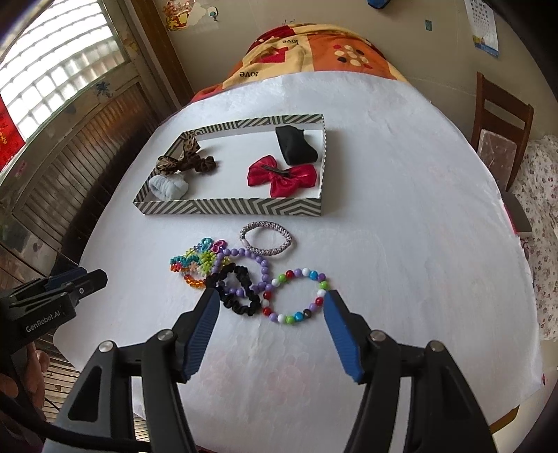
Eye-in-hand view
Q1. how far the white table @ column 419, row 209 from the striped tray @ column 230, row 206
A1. 10.5 inches.

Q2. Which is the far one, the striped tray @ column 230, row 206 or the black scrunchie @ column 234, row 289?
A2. The striped tray.

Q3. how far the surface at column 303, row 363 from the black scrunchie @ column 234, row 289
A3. 4.4 inches.

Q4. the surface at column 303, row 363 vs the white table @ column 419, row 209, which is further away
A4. The white table @ column 419, row 209.

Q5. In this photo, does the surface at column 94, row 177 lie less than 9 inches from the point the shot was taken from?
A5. Nope.

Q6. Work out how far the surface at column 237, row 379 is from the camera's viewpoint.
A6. 7.4 inches.

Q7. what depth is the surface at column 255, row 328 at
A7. 8.5 inches.

